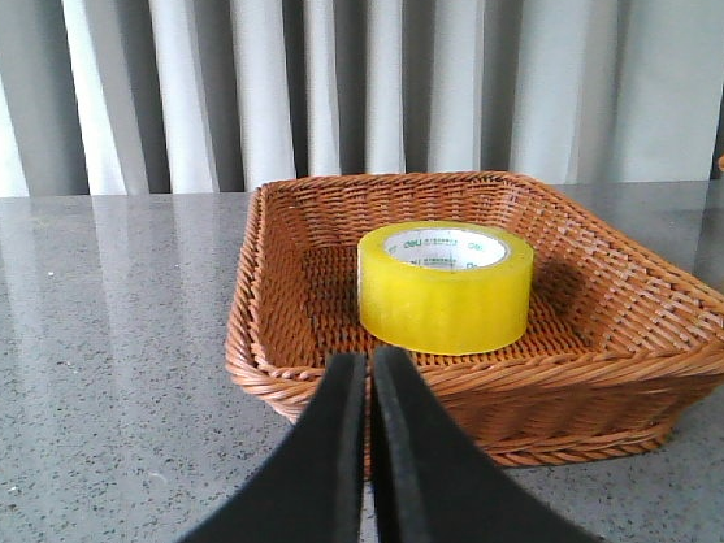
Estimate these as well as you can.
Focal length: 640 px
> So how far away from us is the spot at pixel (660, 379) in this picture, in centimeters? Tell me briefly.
Along the camera's viewing axis, the spot at pixel (660, 379) is 26.0 cm out.
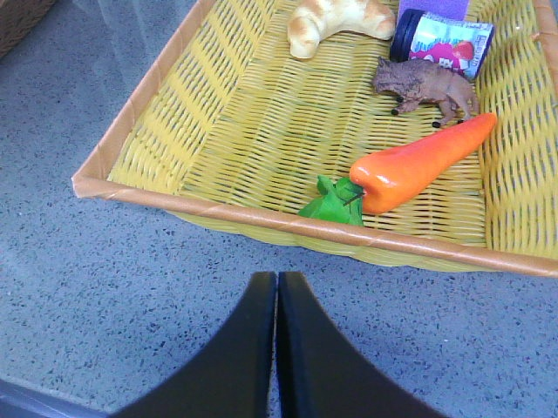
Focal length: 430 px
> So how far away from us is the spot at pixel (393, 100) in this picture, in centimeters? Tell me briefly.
Along the camera's viewing axis, the spot at pixel (393, 100) is 38.3 cm out.
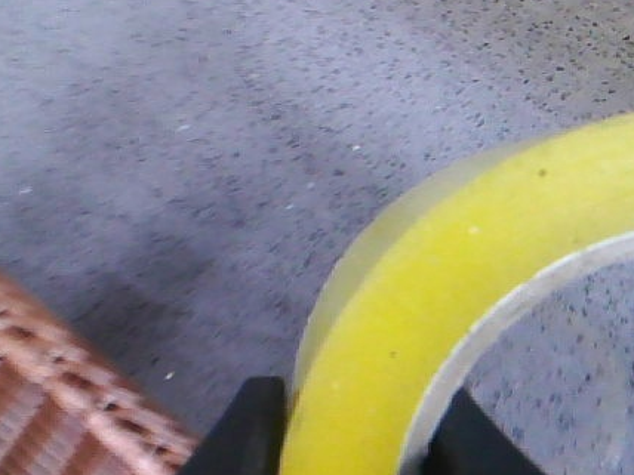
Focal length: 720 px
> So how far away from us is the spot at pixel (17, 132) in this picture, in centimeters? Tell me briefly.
Along the camera's viewing axis, the spot at pixel (17, 132) is 34.8 cm out.
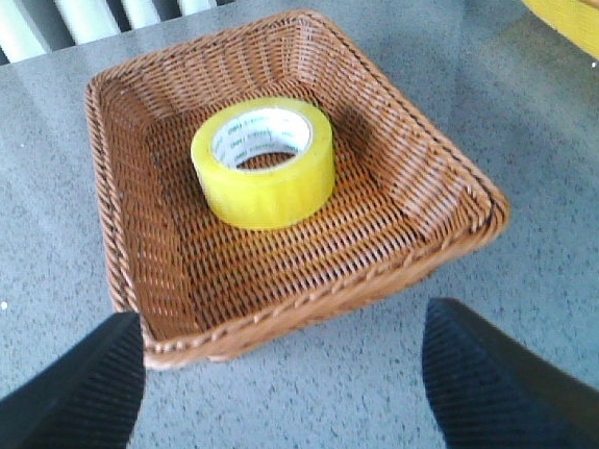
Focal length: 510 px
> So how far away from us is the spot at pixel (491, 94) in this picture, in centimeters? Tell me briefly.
Along the camera's viewing axis, the spot at pixel (491, 94) is 48.9 cm out.
